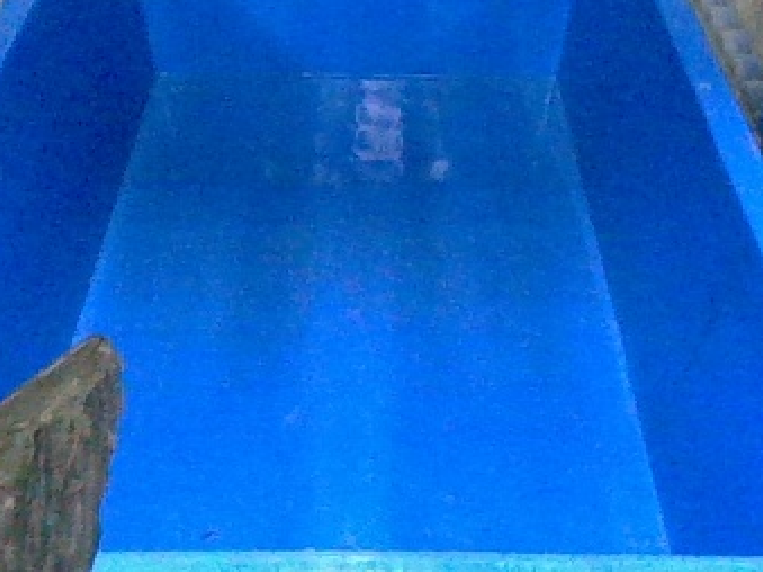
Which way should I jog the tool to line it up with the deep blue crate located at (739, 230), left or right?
right

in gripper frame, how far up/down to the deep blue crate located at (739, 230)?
down 5.3 inches

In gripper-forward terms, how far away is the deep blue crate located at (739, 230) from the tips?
9.1 inches

